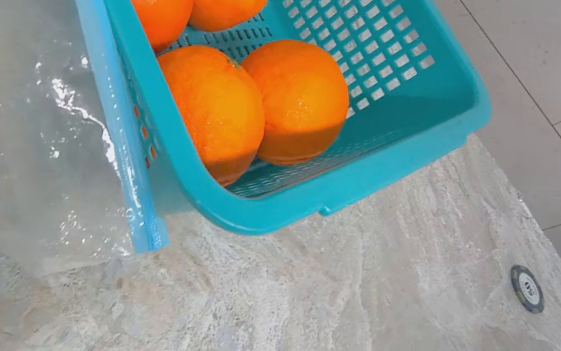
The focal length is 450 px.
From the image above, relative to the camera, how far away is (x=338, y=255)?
0.348 metres

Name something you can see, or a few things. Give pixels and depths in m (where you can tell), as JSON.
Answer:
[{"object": "orange", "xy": [232, 3], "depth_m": 0.284}, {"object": "teal basket", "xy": [408, 113]}]

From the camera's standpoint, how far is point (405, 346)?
0.357 meters

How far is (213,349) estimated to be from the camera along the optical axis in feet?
0.866

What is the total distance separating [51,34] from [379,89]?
10.22 inches

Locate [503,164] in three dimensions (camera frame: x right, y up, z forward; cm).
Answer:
(25.3, 1.7, 58.9)

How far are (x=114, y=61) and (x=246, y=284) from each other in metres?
0.167

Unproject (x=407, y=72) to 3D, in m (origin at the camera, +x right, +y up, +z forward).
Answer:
(0.092, 0.073, 0.354)

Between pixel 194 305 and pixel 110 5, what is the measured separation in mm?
165

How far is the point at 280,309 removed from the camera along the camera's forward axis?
0.989ft

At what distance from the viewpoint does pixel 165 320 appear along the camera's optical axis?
9.90 inches

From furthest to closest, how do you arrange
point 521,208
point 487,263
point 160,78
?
point 521,208 > point 487,263 > point 160,78

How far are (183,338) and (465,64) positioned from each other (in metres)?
0.248

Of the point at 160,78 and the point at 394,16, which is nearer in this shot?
the point at 160,78

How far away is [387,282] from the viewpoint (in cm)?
36.9

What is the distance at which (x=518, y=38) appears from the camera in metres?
0.530

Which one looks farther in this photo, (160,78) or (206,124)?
(206,124)

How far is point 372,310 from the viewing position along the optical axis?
0.350 m
